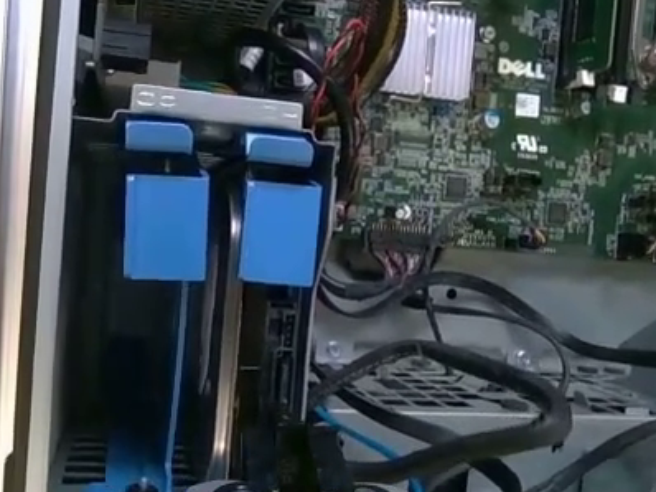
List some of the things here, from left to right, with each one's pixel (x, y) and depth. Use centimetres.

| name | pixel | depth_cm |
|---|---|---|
| black cable | [267, 40] | 23.3 |
| black cable | [343, 289] | 30.9 |
| black cable | [368, 309] | 31.8 |
| silver heat sink | [435, 60] | 31.0 |
| black cable | [445, 225] | 31.2 |

